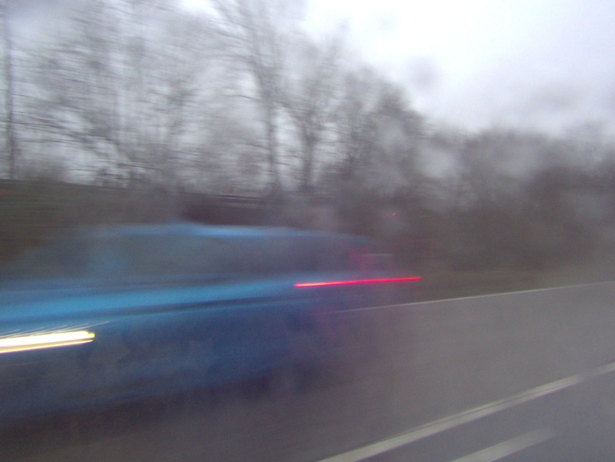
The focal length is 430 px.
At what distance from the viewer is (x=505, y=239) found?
22.7 meters

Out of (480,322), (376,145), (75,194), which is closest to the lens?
(480,322)

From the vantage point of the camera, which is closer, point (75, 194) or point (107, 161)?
point (75, 194)

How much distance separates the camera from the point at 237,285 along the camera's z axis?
12.0 ft

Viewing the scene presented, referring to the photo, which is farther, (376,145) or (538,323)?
(376,145)

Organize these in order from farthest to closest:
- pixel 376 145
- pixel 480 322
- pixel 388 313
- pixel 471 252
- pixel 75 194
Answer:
1. pixel 376 145
2. pixel 471 252
3. pixel 75 194
4. pixel 480 322
5. pixel 388 313

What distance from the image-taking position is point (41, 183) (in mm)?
11874

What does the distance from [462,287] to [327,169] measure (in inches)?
452

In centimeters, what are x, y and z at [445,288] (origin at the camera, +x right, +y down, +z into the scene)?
(349, 142, 1131)

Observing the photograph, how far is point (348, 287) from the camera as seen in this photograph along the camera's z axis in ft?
14.0

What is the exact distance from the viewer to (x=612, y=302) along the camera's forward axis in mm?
9938

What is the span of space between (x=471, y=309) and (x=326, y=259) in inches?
193

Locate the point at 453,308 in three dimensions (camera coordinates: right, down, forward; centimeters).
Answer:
(272, 139, 835)

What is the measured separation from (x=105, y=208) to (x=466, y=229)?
14.1 m

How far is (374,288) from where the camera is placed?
177 inches

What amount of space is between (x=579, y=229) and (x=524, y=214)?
22.3ft

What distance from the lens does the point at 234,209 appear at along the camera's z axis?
1362cm

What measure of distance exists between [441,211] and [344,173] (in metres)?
5.11

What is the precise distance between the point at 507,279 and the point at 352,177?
31.0ft

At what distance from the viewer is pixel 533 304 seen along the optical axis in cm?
923

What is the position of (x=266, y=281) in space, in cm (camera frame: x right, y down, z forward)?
(-35, 41, 361)

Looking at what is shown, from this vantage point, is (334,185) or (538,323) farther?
(334,185)

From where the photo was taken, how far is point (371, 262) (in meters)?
4.49
